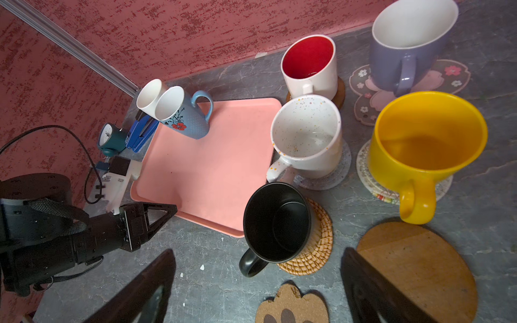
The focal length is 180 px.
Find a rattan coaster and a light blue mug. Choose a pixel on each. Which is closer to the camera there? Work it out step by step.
Rattan coaster: at (306, 265), depth ~ 25.9 cm
Light blue mug: at (178, 112), depth ~ 36.5 cm
Comparison: 25.9 < 36.5
Closer: rattan coaster
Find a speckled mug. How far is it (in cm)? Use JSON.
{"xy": [306, 127], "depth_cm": 30.6}
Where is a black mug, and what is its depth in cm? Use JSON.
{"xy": [282, 229], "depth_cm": 28.3}
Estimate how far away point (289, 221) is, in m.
0.28
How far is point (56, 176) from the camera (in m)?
0.24
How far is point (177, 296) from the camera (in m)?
0.33
